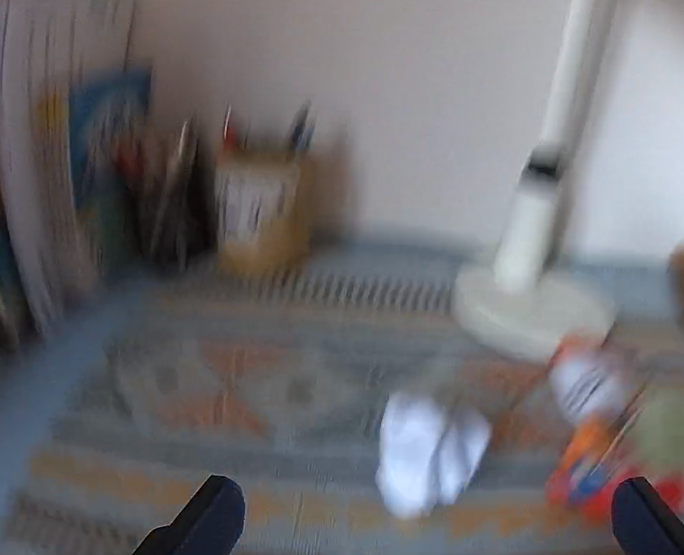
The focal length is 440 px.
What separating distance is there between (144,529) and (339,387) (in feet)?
0.501

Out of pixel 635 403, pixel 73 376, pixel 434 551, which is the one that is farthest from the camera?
pixel 73 376

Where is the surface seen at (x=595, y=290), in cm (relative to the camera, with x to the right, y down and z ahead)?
(25.0, 0.6, 38.5)

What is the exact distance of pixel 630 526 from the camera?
0.072 metres

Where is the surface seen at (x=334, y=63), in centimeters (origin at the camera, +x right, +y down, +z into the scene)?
(-1.5, -20.9, 39.5)

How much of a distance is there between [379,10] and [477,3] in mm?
92

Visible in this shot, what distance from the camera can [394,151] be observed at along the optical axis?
0.430 m

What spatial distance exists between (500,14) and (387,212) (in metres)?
0.238

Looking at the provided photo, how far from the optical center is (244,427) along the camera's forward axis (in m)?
0.248

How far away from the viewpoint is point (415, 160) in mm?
430

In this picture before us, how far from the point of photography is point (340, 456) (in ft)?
0.753

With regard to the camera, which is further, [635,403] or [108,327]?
[108,327]

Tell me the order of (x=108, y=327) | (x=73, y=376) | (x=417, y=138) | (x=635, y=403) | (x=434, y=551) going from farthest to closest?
(x=417, y=138) > (x=108, y=327) > (x=73, y=376) > (x=635, y=403) > (x=434, y=551)

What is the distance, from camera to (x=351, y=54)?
38.9 centimetres

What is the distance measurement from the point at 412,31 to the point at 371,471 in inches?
14.80

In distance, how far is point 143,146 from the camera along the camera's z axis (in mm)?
388

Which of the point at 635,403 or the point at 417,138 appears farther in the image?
the point at 417,138

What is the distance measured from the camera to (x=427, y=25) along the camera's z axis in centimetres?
36.5

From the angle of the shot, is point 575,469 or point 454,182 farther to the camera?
point 454,182

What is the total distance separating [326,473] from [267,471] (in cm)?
3.2

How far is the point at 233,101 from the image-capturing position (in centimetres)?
42.2

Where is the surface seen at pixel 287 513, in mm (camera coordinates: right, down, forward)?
(-31, 115, 196)

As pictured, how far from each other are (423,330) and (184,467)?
0.206 meters
